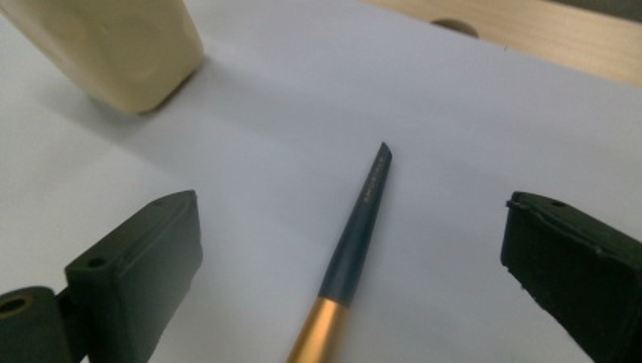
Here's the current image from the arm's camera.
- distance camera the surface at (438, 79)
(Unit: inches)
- 9.2 inches
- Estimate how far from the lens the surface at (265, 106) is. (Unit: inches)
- 9.2 inches
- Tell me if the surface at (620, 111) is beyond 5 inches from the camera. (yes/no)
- Yes
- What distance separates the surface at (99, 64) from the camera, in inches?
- 7.6 inches
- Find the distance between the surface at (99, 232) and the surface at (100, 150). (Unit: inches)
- 2.5 inches
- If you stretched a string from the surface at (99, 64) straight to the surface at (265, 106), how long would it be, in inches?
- 4.0 inches
